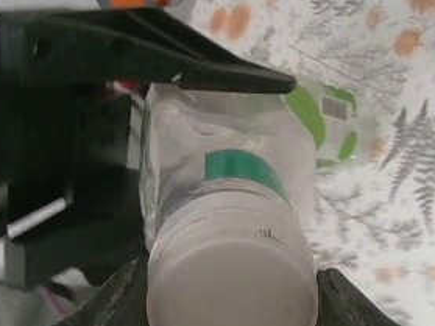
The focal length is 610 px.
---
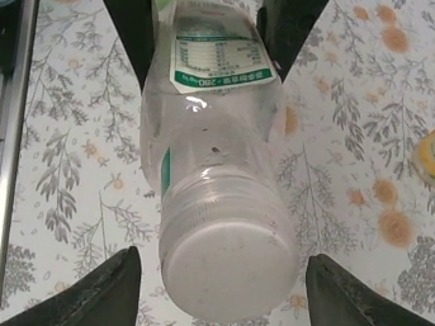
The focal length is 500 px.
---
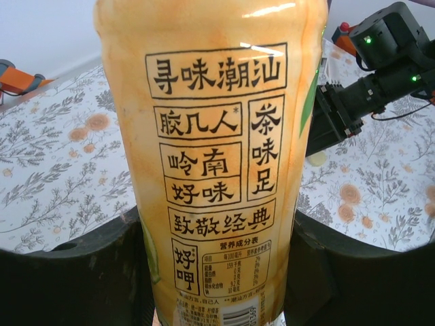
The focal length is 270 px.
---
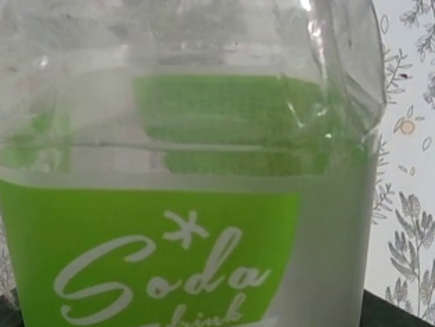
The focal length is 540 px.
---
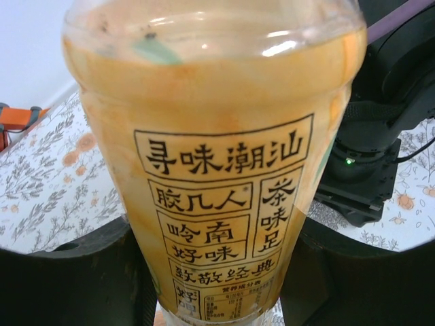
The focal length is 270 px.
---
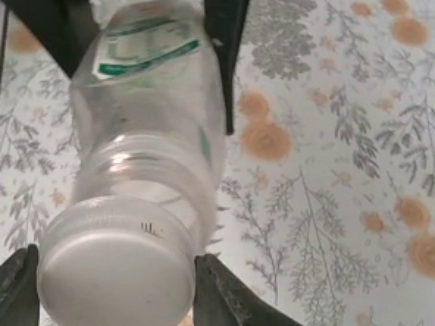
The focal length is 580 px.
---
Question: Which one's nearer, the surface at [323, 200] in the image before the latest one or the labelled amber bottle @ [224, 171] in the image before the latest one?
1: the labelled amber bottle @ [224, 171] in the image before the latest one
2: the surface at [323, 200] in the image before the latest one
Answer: 1: the labelled amber bottle @ [224, 171] in the image before the latest one

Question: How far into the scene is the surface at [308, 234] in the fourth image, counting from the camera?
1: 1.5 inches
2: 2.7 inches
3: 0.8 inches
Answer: 2: 2.7 inches

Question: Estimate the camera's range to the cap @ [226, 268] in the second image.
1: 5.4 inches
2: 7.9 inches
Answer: 1: 5.4 inches

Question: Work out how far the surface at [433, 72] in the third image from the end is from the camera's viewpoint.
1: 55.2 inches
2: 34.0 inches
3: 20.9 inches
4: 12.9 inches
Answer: 4: 12.9 inches

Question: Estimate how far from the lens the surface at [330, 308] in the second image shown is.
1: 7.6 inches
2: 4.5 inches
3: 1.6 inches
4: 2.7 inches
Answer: 2: 4.5 inches

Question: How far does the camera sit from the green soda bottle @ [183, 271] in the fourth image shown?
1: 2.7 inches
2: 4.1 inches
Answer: 1: 2.7 inches

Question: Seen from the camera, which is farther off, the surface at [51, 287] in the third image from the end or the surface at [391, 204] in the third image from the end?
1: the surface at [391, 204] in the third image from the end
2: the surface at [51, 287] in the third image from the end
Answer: 1: the surface at [391, 204] in the third image from the end

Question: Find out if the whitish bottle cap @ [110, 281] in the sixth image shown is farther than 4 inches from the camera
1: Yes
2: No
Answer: 1: Yes

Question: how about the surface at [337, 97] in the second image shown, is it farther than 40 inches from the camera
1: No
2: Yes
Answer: 1: No

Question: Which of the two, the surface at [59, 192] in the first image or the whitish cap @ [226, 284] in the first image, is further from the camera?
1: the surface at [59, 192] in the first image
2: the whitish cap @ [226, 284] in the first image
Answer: 1: the surface at [59, 192] in the first image

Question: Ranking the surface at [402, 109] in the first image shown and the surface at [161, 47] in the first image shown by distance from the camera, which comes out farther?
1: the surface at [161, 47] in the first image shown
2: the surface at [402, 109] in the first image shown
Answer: 2: the surface at [402, 109] in the first image shown

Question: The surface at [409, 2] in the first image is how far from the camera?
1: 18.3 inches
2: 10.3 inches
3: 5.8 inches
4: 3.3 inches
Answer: 1: 18.3 inches

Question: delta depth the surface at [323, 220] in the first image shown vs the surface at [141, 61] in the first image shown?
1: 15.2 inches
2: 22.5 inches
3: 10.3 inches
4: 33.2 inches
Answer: 3: 10.3 inches

